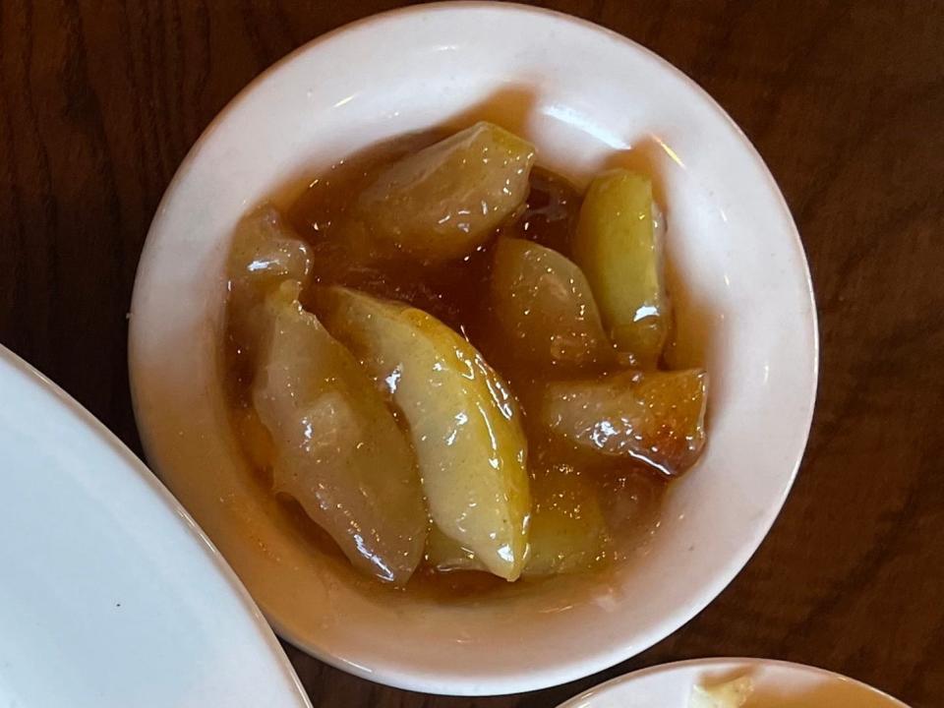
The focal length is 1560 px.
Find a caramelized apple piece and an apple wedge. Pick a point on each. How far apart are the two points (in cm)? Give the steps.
Caramelized apple piece: at (322, 414), depth ≈ 27.6 cm
Apple wedge: at (446, 422), depth ≈ 28.0 cm
Offset across the image ≈ 2.2 cm
Depth offset = 28.0 - 27.6 = 0.4 cm
Straight-line distance = √(offset across the image² + depth offset²) = √(2.2² + 0.4²) = 2.2 cm
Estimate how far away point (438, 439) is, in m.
0.282
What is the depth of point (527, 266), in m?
0.298
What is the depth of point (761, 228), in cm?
29.8
